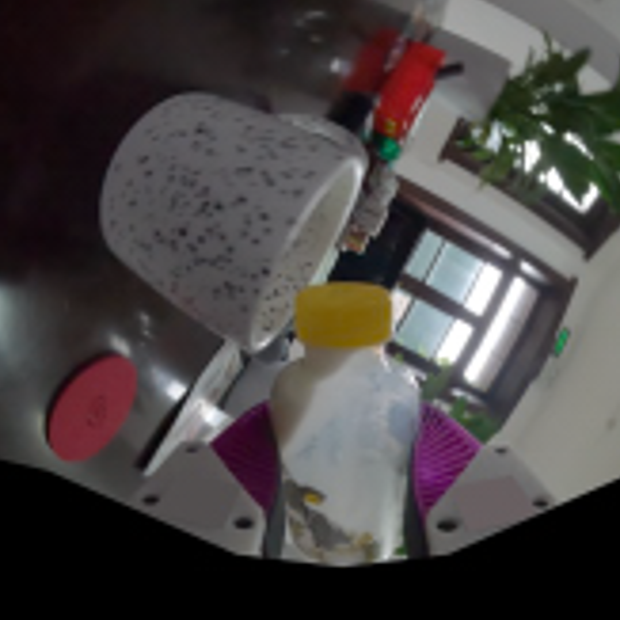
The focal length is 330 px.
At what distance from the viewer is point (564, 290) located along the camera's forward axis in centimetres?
244.2

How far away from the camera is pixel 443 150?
98.69 inches

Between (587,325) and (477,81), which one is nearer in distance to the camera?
(477,81)

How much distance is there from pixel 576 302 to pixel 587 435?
1371 mm

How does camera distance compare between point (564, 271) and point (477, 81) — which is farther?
point (564, 271)

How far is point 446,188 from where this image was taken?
2642mm

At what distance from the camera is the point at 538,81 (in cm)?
34.3

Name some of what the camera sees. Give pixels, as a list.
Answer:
- clear bottle [348,443]
- white speckled cup [230,207]
- window [469,279]

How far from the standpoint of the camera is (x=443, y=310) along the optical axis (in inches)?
121.29

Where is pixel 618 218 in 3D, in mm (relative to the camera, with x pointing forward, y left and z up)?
(1857, -2665, 687)

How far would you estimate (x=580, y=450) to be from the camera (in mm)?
1699

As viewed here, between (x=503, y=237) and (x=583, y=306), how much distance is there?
3.699 feet

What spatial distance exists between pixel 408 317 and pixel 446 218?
103.0 cm

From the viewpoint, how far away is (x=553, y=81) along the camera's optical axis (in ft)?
1.06

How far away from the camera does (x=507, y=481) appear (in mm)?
76

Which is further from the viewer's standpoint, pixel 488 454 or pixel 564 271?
pixel 564 271

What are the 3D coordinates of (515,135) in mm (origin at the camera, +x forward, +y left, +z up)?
(410, -332, 277)

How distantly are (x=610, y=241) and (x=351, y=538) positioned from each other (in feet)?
11.83
